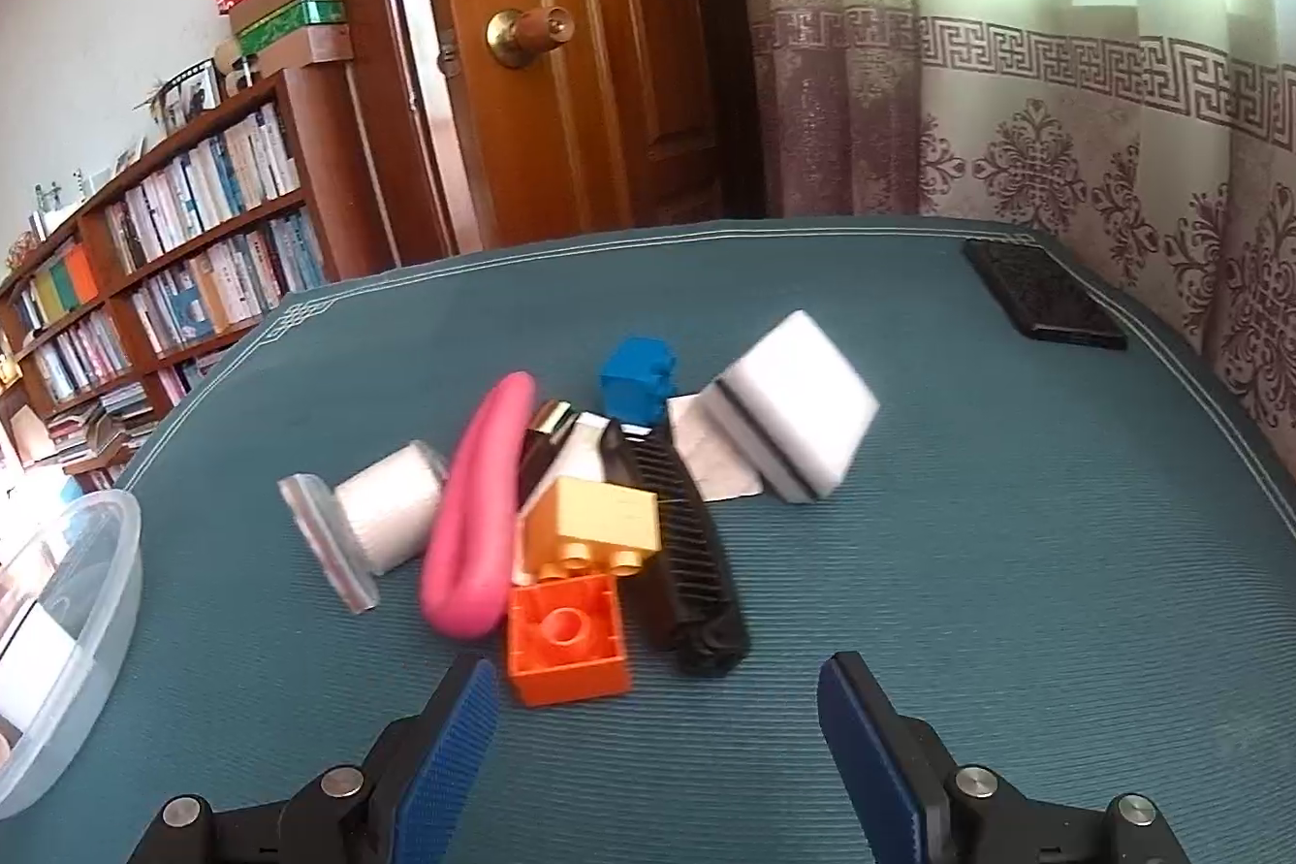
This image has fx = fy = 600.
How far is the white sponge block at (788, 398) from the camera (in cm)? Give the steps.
Actual span ≈ 5.3 cm
Edge pixels: (748, 352), (848, 469)
Apparent span = √((848 - 748)² + (469 - 352)²) = 154 px
Depth = focal length · actual span / apparent span = 600 · 5.3 / 154 = 20.6 cm
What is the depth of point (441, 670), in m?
0.181
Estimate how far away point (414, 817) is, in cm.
6.8
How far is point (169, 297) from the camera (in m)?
1.071
